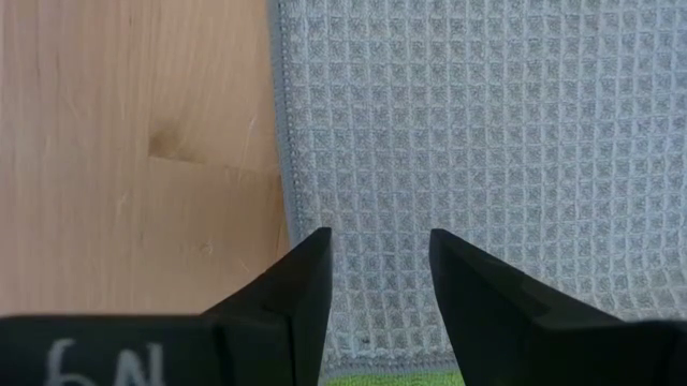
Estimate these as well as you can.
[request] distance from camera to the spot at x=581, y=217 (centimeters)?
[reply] about 12.7 cm
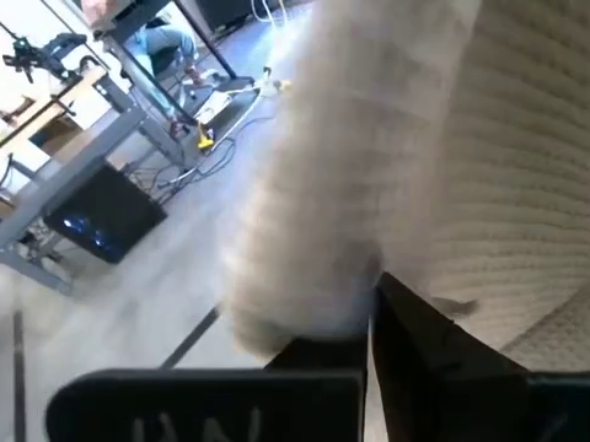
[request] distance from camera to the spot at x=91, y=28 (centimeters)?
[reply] about 283.1 cm
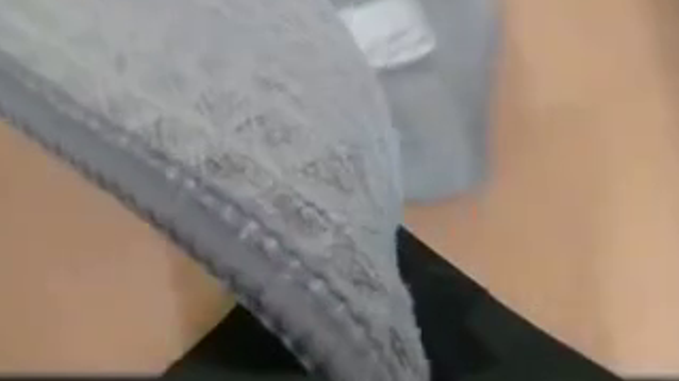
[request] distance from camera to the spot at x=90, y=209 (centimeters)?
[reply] about 30.3 cm
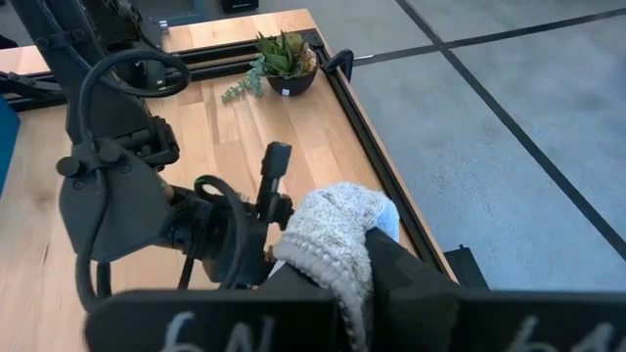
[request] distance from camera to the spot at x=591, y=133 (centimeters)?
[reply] about 173.6 cm
